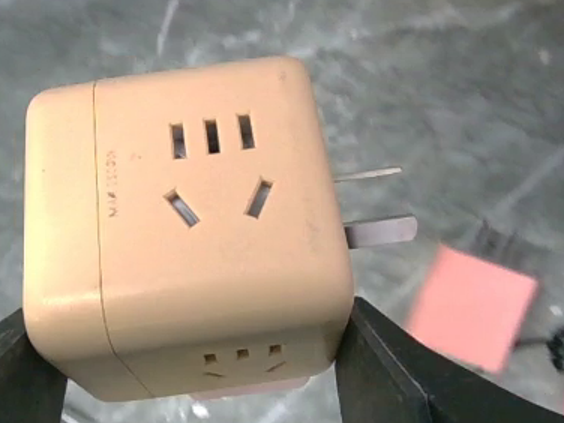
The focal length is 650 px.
> To move the beige cube socket closer to the middle of the picture, which way would it have to go, left or right?
Options: left | right
right
> Is the pixel column number of the beige cube socket lower than that of the image's centre column?
Options: no | yes
yes
